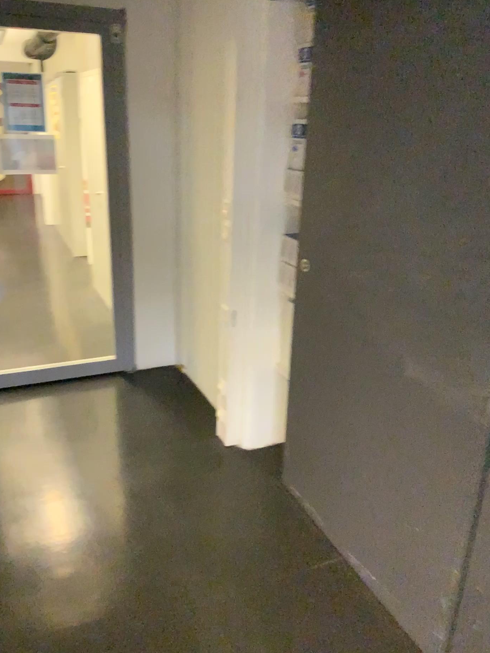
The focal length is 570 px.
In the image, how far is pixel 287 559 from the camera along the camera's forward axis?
85.0 inches

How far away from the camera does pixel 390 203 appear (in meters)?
1.69

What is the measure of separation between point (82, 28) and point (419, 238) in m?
2.32

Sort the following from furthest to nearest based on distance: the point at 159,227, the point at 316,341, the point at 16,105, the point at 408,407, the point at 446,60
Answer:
the point at 159,227 → the point at 16,105 → the point at 316,341 → the point at 408,407 → the point at 446,60

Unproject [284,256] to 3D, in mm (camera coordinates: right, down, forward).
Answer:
(178, -316, 2556)

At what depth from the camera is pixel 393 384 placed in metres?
1.78

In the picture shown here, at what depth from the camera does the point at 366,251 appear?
1829mm

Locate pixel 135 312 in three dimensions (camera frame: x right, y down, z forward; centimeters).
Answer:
(-70, -9, 359)

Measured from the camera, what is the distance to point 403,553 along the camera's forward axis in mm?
1825

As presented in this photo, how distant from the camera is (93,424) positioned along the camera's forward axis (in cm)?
305

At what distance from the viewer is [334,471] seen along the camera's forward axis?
7.08 feet

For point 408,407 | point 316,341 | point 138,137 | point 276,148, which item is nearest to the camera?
point 408,407

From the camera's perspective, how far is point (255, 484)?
8.52ft

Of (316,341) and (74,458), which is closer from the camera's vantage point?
(316,341)

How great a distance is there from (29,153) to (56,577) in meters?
2.17

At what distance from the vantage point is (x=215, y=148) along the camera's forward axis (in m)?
2.83

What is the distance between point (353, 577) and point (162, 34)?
9.37 feet

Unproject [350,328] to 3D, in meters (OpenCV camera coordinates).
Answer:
(0.37, 0.01, 1.96)

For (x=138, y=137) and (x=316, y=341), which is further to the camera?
(x=138, y=137)

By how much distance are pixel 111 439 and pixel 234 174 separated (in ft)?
4.82

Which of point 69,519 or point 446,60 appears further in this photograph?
point 69,519

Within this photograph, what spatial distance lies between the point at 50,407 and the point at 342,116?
2.27m

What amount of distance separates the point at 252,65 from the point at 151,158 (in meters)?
1.18
